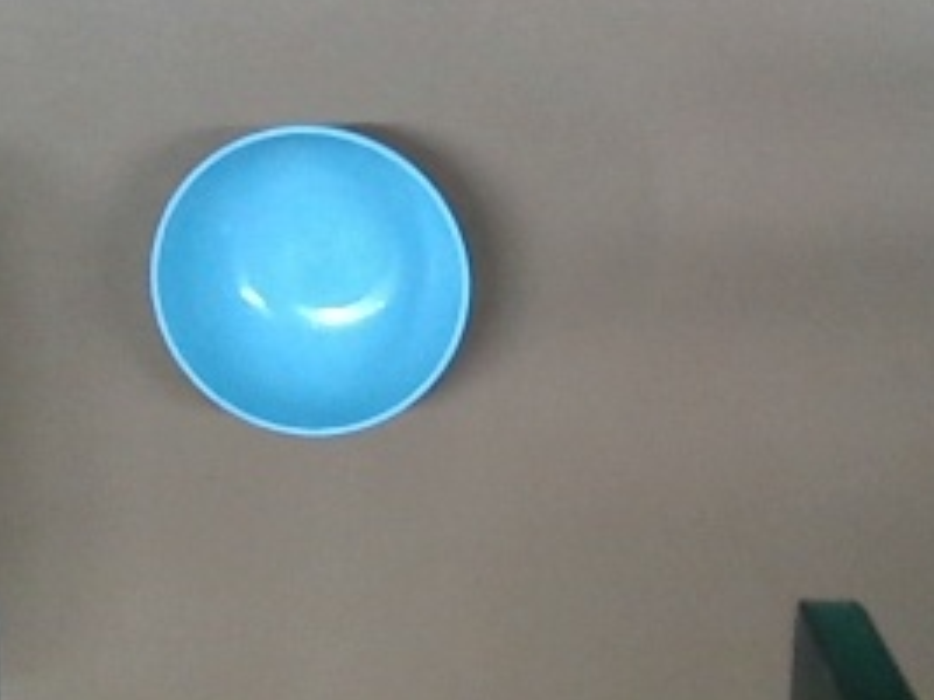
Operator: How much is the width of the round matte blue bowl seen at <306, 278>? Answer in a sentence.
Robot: Side to side, the width of the round matte blue bowl seen at <306, 278> is about 5 inches.
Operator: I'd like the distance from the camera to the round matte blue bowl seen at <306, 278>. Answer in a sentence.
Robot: The distance from the camera to the round matte blue bowl seen at <306, 278> is 25 inches.
